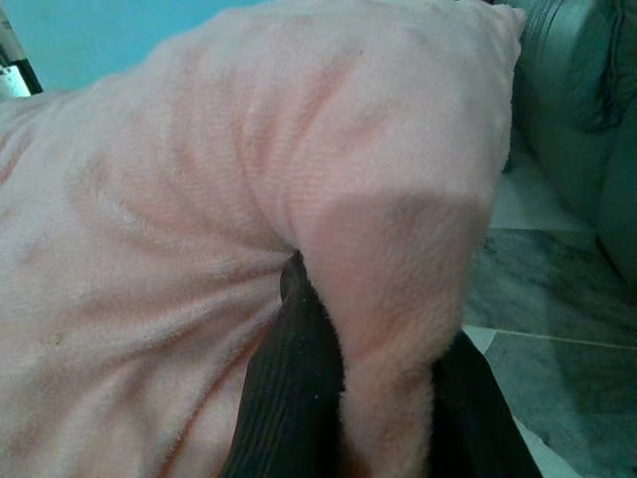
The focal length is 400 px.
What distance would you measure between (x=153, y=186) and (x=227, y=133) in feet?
0.078

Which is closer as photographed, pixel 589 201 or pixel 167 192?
pixel 167 192

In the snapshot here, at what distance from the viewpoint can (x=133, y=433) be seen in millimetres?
88

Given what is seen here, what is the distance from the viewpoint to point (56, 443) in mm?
87

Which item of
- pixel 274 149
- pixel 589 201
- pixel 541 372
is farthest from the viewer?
pixel 589 201

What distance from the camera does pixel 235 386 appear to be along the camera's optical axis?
9.3 centimetres

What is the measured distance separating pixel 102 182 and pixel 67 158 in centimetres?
1.8

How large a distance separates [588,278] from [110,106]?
86.0 centimetres

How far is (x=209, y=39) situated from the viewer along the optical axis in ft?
0.329

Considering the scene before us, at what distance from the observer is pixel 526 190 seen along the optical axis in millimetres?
1038

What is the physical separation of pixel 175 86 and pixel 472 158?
0.072 metres

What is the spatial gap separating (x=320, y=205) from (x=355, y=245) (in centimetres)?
1.0

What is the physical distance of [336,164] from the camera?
6.8cm

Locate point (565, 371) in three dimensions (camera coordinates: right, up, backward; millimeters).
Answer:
(364, -197, -591)

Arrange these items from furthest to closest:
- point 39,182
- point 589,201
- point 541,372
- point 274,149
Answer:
point 589,201 → point 541,372 → point 39,182 → point 274,149

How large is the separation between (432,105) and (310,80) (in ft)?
0.079

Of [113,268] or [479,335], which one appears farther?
[479,335]

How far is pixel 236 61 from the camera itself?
0.090m

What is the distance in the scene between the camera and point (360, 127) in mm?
69

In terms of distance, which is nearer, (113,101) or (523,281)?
(113,101)

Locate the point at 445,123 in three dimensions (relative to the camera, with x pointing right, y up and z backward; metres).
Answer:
(0.021, 0.019, -0.067)

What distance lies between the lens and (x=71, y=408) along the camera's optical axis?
89 mm

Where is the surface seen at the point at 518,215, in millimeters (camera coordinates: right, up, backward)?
(472, 51, -950)
